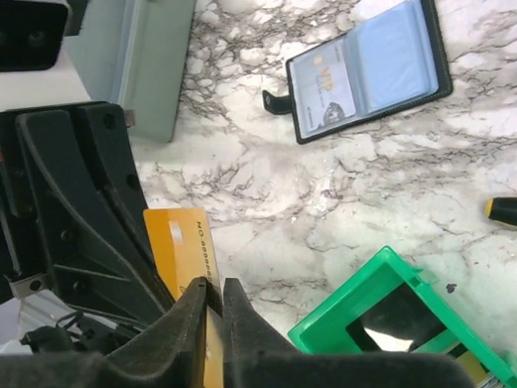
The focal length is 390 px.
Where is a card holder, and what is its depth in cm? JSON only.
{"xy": [386, 67], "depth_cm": 37.9}
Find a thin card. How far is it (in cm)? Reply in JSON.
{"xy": [323, 84], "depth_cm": 42.1}
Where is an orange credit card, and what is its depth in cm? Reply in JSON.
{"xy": [179, 233], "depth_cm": 15.3}
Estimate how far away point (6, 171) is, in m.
0.178
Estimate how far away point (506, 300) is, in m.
0.325
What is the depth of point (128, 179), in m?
0.200
